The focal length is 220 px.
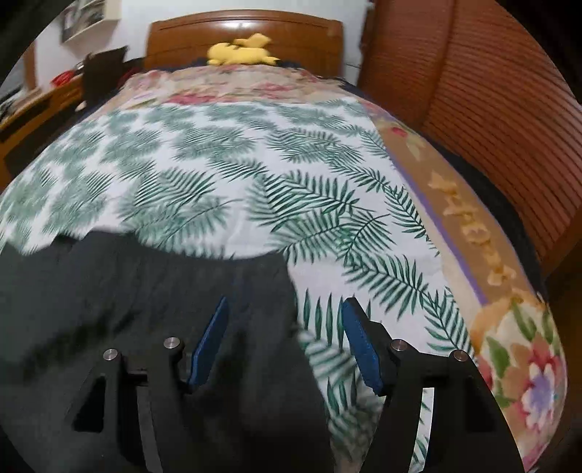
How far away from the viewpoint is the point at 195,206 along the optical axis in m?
0.27

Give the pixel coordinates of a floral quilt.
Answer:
(527, 364)

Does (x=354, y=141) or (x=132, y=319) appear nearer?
(x=132, y=319)

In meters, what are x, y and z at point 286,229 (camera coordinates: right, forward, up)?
(0.002, 0.256, 0.013)

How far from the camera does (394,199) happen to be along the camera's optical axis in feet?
1.03

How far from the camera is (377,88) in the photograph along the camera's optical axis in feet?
3.08

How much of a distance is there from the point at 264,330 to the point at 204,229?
0.460 feet

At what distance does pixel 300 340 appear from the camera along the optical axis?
6.83 inches

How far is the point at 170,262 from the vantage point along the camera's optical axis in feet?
0.59

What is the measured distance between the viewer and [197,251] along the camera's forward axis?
221 mm

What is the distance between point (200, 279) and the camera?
7.00 inches

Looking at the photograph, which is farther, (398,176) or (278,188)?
(398,176)

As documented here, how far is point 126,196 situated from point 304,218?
0.877 ft

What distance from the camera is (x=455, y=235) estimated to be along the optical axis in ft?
0.85

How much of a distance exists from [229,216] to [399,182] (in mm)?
284

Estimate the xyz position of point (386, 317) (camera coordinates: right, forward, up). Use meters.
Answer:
(0.097, 0.190, -0.073)

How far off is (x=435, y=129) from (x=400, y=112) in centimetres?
26.6

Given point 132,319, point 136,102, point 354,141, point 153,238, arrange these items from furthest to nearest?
point 136,102 > point 354,141 > point 153,238 > point 132,319
